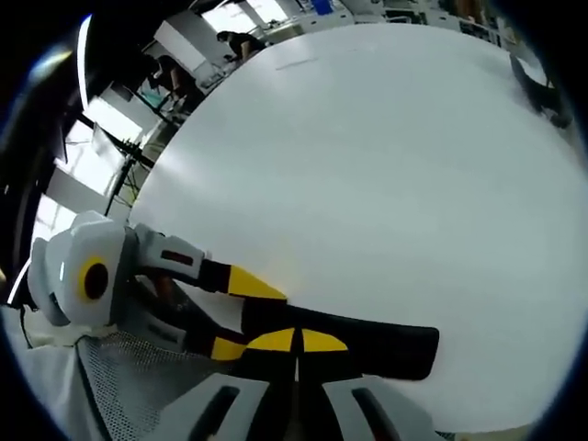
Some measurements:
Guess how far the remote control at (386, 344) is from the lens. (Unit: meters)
0.104 m
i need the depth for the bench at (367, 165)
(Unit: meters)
0.169 m
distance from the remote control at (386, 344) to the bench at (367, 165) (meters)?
0.154 m
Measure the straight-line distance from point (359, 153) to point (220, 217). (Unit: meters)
0.182 m
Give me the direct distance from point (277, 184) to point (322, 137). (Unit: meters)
0.080 m
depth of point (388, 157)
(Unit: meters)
0.162 m
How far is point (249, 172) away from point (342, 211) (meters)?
0.144 m
